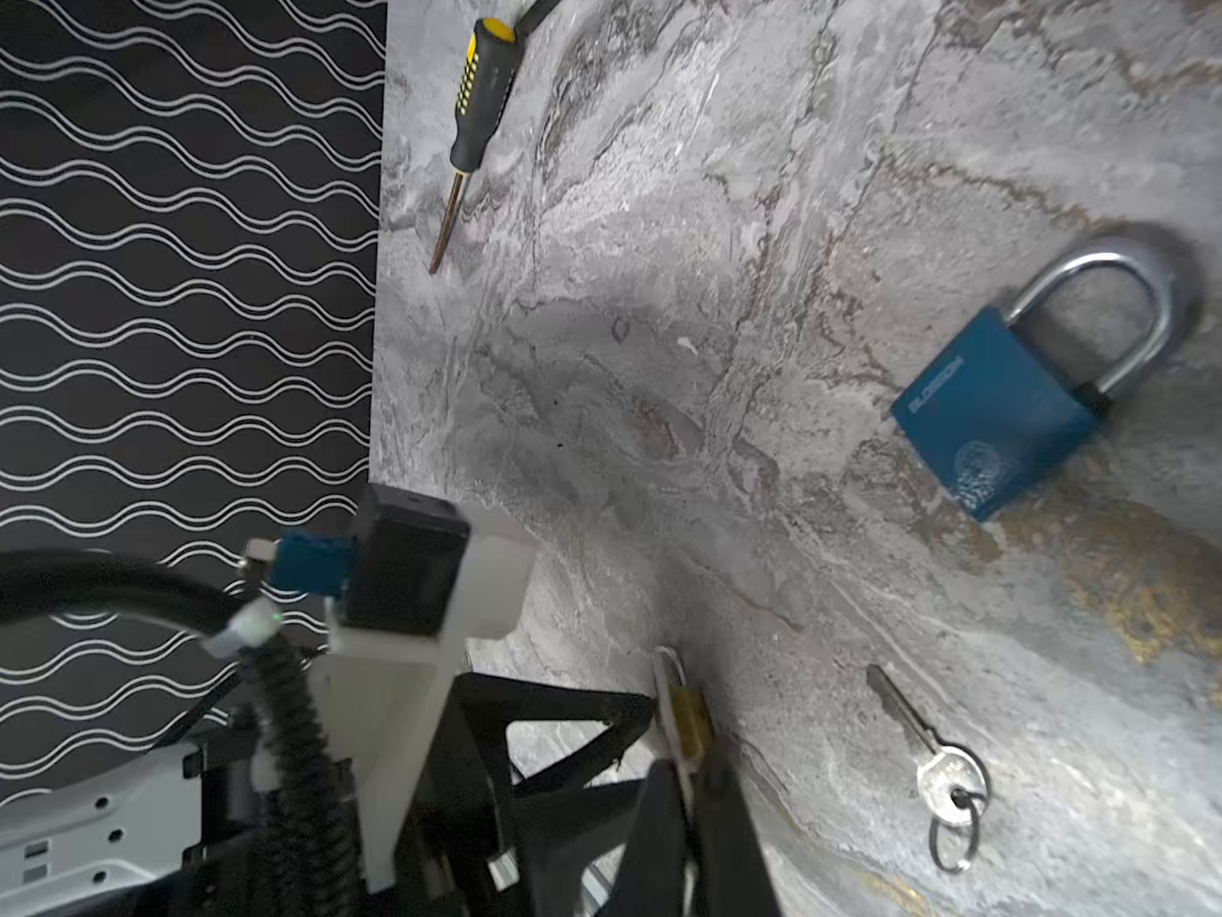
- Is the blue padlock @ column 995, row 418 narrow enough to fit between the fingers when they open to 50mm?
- yep
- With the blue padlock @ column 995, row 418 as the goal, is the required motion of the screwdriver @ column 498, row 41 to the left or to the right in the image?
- right
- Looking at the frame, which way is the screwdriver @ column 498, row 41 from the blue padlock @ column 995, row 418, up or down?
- up
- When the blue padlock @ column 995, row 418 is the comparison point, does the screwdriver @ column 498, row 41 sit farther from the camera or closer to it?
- farther
